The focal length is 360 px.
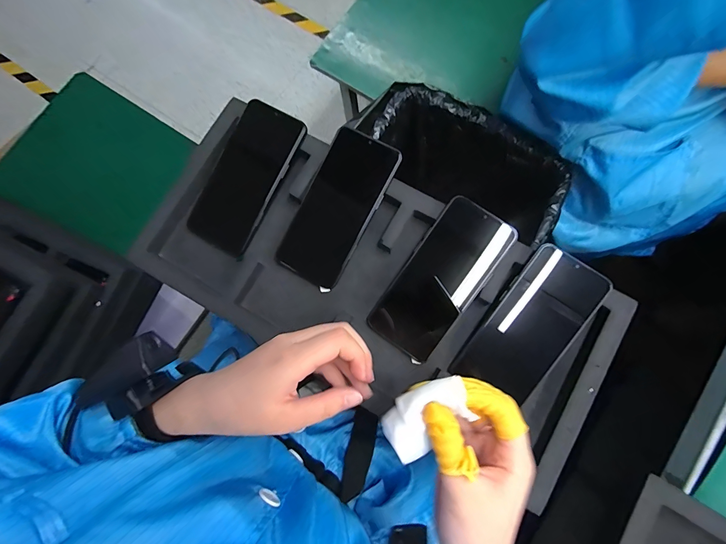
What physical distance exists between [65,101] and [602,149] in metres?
1.01

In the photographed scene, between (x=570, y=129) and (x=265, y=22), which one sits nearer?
(x=570, y=129)

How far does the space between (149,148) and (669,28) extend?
834 millimetres

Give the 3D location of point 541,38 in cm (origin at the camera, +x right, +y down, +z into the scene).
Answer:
(17.6, -23.1, 35.3)

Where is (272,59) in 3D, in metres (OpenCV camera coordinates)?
(-0.323, -0.759, 1.273)

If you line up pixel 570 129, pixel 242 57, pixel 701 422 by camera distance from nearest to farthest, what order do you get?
1. pixel 701 422
2. pixel 570 129
3. pixel 242 57

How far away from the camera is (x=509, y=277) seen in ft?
1.21

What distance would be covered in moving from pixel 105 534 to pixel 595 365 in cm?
39.7

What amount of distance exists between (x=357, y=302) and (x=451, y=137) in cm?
38.4

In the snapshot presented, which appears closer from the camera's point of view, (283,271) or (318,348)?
(318,348)

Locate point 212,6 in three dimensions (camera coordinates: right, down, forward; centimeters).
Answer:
(-56.7, -100.5, 135.0)

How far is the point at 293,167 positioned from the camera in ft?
1.35

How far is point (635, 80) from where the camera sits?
1.082 feet

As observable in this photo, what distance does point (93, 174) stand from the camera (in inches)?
28.66

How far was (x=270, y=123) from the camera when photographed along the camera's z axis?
40.2 centimetres

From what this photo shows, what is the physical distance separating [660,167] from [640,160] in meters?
0.04

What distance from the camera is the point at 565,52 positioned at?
328 mm

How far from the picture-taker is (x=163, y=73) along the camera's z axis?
1.32 meters

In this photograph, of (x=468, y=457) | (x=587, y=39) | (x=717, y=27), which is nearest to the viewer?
(x=468, y=457)

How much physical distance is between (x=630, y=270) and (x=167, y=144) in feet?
3.70

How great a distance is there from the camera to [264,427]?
248mm

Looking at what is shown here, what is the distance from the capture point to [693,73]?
331 millimetres

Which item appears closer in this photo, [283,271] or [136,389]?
[136,389]
